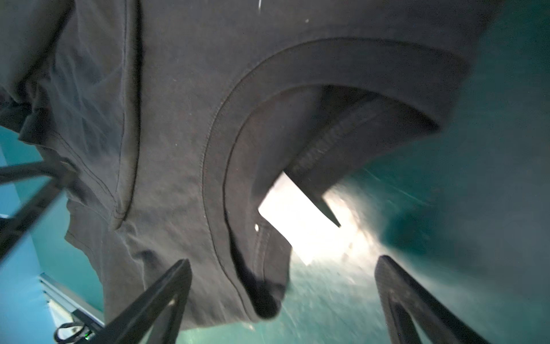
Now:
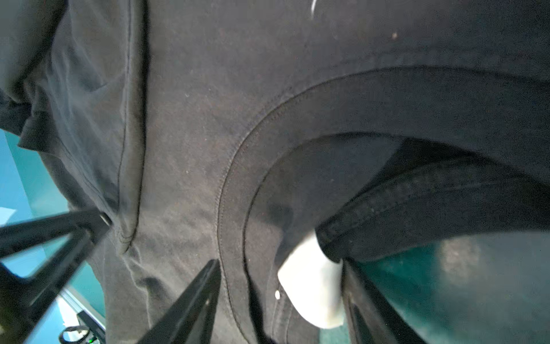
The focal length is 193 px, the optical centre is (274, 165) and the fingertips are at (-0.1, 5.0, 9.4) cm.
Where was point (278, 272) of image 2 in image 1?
[259, 207]
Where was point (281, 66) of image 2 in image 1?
[241, 49]
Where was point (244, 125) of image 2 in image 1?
[219, 98]
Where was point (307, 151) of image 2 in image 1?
[263, 111]
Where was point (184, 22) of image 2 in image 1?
[170, 21]
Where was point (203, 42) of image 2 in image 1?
[186, 36]
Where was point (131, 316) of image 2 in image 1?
[128, 292]
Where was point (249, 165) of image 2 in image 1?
[224, 129]
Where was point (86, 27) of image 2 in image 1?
[90, 28]
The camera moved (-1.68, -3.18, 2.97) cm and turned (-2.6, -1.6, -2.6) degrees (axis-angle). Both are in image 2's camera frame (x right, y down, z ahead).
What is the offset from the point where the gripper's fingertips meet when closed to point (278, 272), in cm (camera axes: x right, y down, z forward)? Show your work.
Same point in image 1: (259, 207)
Lens distortion: small
Without the rotation = (259, 207) rotated by (2.6, 1.6, 2.6) degrees = (263, 197)
Parallax in y = 197 - 272 = -75 px
Pixels from centre = 197 - 165 = 32 px
Depth = (focal length · move down - pixels from centre · move ahead) / parallax = (193 · (-3.18) - 32 · 2.97) / (-75) = (-613.74 - 95.04) / (-75) = -708.78 / (-75) = 9.5 cm
Right of the camera ≈ 0.2 cm
Down from the camera ≈ 4.9 cm
Offset = (right, down, depth) - fingertips = (0.2, 4.9, 9.5) - (-0.1, 5.0, 9.4) = (0.3, -0.1, 0.1) cm
Between the fingers? yes
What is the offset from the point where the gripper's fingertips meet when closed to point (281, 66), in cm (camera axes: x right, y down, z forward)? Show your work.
Same point in image 1: (241, 49)
Lens distortion: small, but non-square pixels can throw off triangulation
Depth ≈ 8.7 cm
Right of the camera ≈ 0.3 cm
Down from the camera ≈ -4.2 cm
Offset = (right, down, depth) - fingertips = (0.3, -4.2, 8.7) - (-0.1, 5.0, 9.4) = (0.4, -9.2, -0.7) cm
Between the fingers? no
